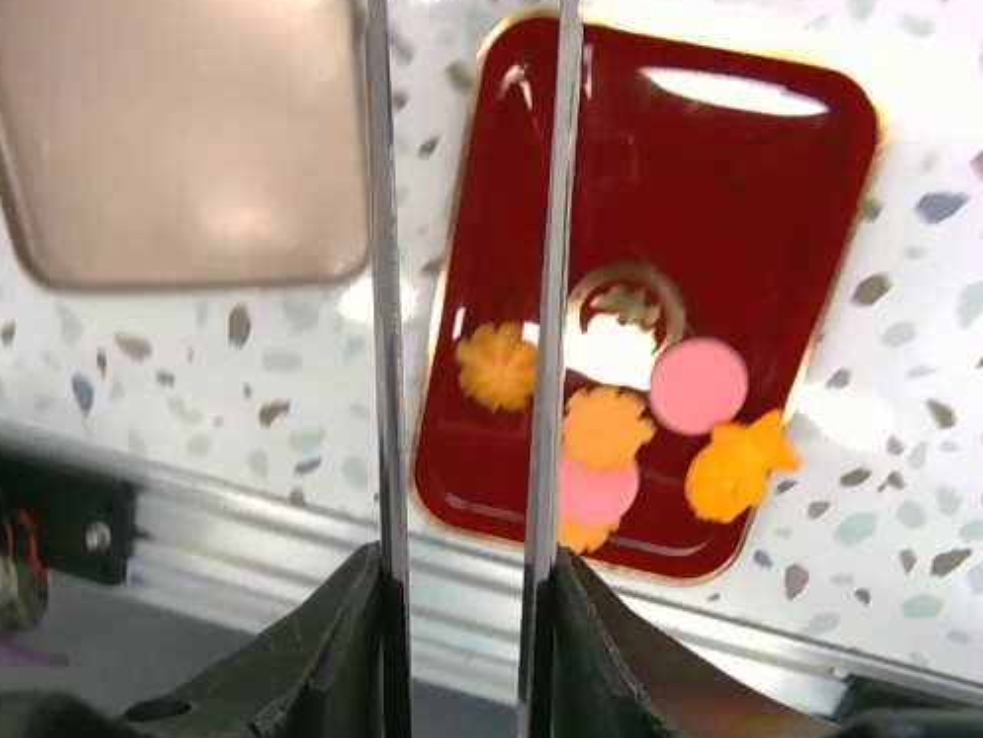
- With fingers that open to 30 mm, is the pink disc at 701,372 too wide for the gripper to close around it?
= yes
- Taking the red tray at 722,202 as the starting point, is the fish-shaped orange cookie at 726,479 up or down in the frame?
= down
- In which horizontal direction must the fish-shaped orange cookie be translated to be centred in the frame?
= left
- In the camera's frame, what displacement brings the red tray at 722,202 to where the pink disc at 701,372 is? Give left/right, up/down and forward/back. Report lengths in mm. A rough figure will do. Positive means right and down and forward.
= [-4, 72, 22]
